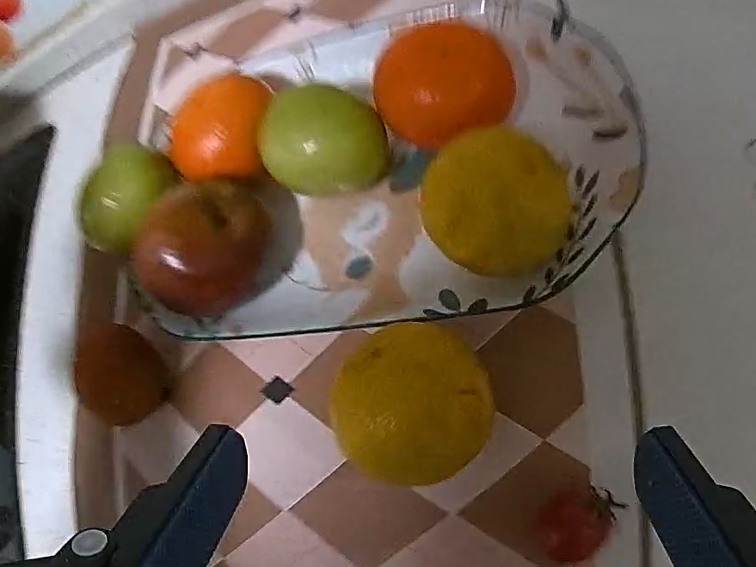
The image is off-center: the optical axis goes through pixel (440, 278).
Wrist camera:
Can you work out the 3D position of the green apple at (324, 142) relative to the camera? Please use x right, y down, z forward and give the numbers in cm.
[-4.8, -6.0, 21.5]
